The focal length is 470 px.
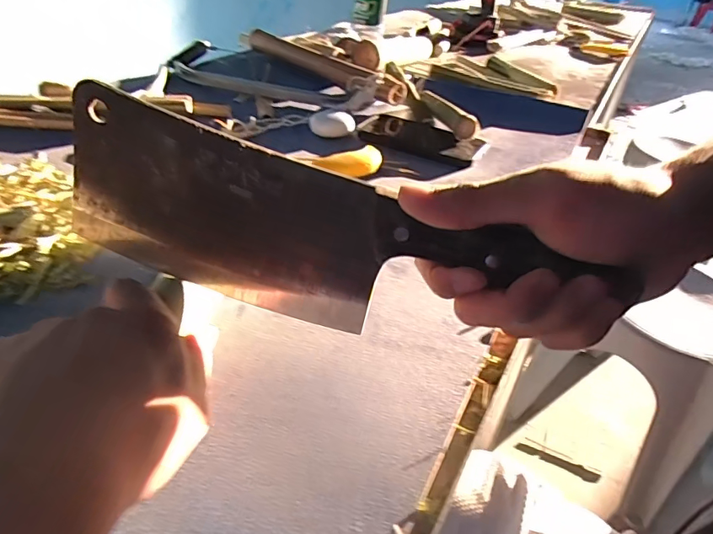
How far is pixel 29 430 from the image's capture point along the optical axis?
155 millimetres

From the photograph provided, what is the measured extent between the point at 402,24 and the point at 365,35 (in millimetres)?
537

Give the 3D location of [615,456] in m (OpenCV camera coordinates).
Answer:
(0.687, 0.502, 1.252)

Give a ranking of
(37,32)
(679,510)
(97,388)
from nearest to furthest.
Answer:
(97,388), (679,510), (37,32)

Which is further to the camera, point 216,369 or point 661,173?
point 216,369

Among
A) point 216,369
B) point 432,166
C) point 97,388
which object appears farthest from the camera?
point 432,166

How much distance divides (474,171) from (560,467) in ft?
3.225

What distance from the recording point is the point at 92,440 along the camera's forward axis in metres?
0.162

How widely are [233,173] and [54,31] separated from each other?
6.563 feet

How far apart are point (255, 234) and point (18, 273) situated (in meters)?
0.189

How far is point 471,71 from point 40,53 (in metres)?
1.653

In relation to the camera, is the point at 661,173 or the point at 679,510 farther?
the point at 679,510

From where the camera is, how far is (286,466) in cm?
22.7

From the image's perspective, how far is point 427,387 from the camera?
271 millimetres

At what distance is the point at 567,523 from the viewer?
0.446 meters

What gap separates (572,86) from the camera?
3.130ft

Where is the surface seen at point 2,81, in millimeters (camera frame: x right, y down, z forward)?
(-1363, -715, 1815)

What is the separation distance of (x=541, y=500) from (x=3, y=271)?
497 mm

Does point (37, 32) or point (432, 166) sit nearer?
point (432, 166)

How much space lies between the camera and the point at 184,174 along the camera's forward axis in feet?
0.805

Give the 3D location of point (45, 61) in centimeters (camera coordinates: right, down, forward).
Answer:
(-113.9, -75.1, 172.7)

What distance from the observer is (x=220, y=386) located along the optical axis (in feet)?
0.868

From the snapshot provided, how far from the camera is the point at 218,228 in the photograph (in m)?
0.253
